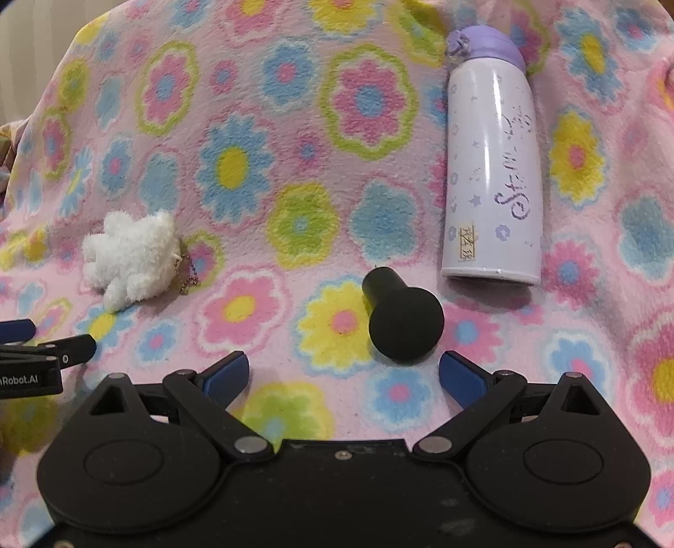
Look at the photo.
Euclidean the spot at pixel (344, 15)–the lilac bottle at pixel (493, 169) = 6.0 inches
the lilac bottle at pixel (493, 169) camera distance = 6.0 inches
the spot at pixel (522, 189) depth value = 5.8 inches
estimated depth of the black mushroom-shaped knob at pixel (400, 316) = 5.7 inches
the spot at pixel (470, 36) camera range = 6.3 inches
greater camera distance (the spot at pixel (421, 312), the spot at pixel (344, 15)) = The spot at pixel (344, 15)
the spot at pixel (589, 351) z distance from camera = 5.2 inches
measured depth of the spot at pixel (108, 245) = 7.1 inches
